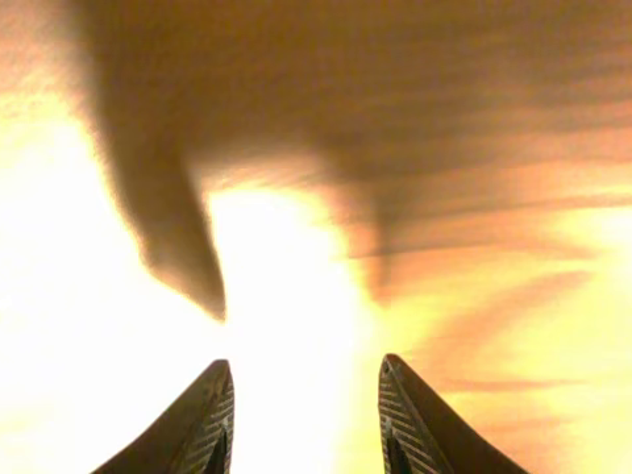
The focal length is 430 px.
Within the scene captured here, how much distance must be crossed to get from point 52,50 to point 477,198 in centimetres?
8.9

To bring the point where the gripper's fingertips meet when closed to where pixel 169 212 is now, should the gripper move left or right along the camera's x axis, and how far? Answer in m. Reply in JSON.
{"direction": "left", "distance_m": 0.027}

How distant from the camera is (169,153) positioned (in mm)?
81

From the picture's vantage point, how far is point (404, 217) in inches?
3.91

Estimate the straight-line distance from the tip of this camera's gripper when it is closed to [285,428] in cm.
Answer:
4.6

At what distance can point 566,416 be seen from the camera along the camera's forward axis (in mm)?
161

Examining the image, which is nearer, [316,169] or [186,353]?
[316,169]

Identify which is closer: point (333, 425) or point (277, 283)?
point (277, 283)

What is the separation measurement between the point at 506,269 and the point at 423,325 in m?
0.027

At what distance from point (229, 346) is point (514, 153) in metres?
0.083

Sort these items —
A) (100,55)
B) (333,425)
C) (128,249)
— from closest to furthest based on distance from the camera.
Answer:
(100,55) → (128,249) → (333,425)

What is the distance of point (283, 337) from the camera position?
0.112 m

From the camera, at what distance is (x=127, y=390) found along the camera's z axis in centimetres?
11.2

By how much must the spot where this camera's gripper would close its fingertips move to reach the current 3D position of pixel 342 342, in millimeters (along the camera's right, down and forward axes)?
(10, -5, 22)

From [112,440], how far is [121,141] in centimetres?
9.1

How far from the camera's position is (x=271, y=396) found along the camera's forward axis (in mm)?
124

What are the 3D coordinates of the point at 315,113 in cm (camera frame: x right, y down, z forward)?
(0.0, -2.4, 8.2)

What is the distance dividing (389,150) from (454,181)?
18mm

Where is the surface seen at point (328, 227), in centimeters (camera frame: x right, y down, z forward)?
(0.3, -0.2, 9.7)

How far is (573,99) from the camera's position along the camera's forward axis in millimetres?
91

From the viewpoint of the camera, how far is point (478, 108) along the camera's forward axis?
0.088m

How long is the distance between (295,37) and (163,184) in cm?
3.8

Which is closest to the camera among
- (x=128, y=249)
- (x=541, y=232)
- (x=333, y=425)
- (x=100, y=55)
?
(x=100, y=55)

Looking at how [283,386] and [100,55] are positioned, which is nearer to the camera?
[100,55]

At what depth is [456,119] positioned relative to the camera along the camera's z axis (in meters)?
0.088

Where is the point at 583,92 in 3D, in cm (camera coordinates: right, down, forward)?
(5.6, -3.0, 9.1)

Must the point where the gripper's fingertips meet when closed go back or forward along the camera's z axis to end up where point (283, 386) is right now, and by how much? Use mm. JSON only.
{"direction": "forward", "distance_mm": 27}
